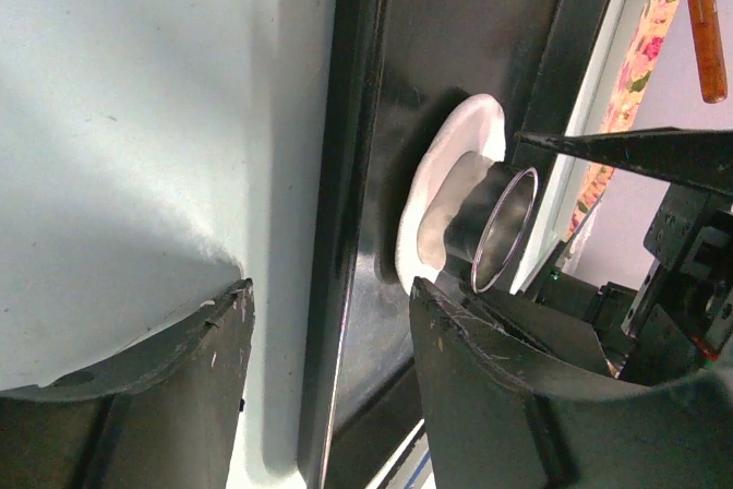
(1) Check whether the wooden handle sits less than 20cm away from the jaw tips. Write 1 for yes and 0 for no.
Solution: 0
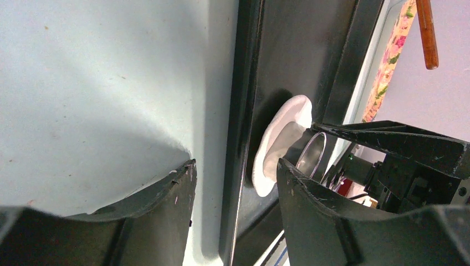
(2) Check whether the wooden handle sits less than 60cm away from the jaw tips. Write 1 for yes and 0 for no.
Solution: 1
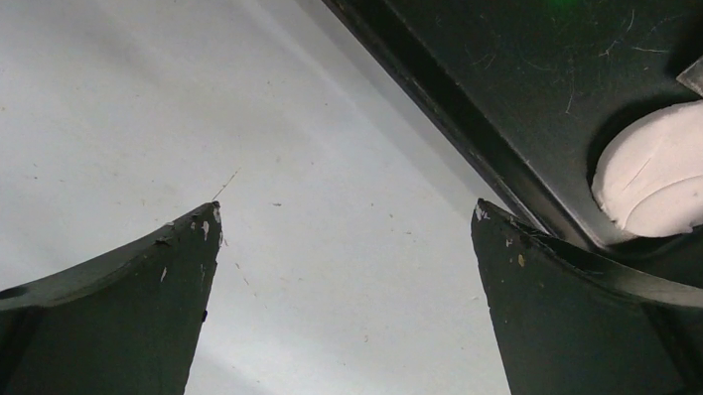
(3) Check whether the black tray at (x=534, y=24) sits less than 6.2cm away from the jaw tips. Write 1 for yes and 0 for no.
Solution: 0
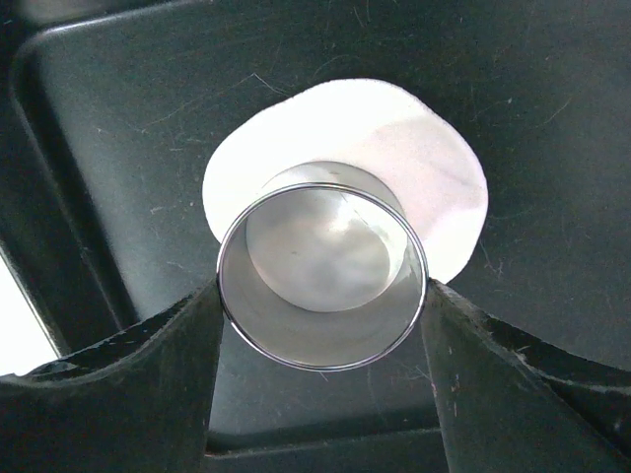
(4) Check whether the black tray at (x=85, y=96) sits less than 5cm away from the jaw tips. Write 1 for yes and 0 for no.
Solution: 0
